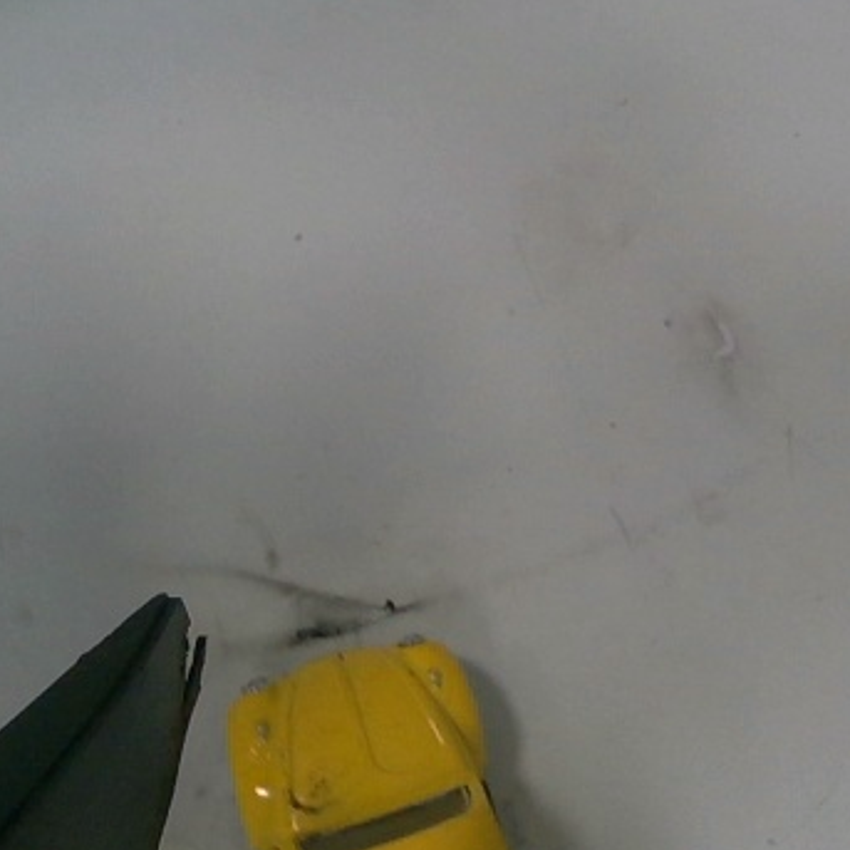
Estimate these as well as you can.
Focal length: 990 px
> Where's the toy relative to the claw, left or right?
left
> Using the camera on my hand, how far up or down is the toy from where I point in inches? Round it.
3 down
